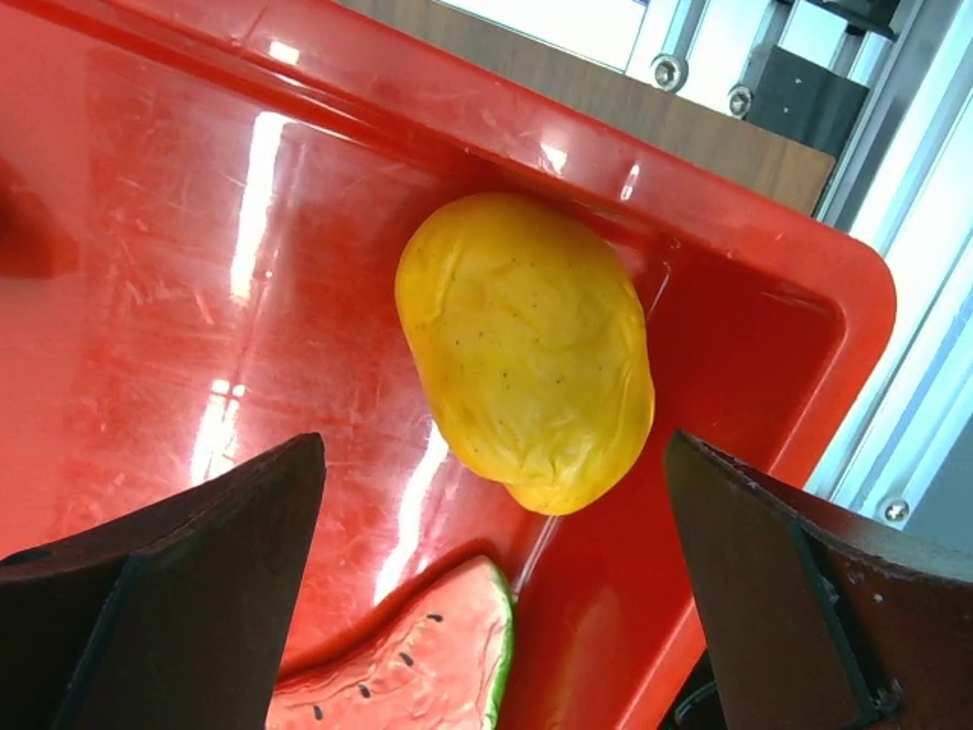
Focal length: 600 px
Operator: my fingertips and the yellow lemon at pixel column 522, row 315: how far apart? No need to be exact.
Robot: 3 cm
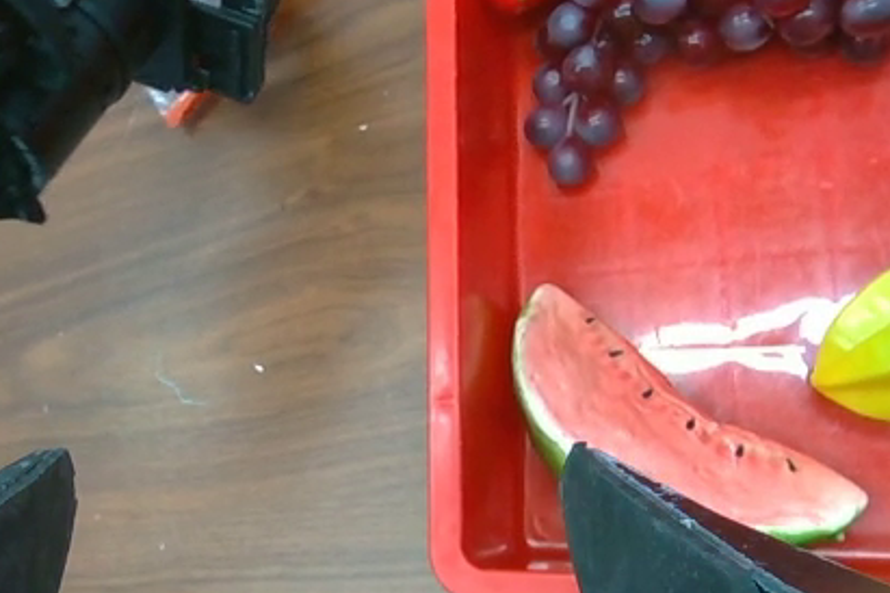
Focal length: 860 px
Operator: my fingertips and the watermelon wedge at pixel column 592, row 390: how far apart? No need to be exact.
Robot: 23 cm
